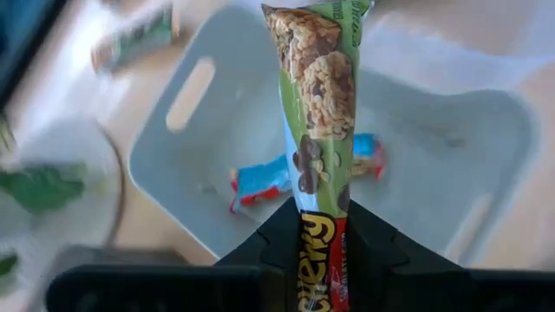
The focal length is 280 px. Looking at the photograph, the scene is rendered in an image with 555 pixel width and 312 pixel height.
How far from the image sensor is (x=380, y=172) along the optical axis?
20.4 cm

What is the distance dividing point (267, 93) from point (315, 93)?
0.632 ft

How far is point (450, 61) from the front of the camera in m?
0.214

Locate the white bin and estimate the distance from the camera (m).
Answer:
(451,147), 0.199 m

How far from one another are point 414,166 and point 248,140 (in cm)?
13.7

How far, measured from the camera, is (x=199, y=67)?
29.3cm

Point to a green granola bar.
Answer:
(321,96)

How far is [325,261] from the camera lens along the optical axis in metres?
0.078

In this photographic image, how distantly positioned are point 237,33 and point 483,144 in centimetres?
19.0

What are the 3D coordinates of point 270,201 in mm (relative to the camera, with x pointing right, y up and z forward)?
(-8, -34, 223)

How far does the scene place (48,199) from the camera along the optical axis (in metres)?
0.233

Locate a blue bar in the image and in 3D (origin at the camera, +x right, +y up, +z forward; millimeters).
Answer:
(264, 177), at (-12, -14, 217)

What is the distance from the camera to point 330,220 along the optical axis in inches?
3.01

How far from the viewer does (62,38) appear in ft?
1.255

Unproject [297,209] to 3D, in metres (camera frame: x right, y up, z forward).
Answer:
(0.006, -0.016, 0.088)

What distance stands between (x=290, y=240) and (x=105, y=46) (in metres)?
0.360

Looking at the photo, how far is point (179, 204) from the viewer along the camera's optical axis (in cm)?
18.5

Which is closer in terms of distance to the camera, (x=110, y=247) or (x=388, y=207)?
(x=388, y=207)

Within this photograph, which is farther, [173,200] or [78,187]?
[78,187]

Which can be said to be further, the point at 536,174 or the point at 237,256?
the point at 536,174
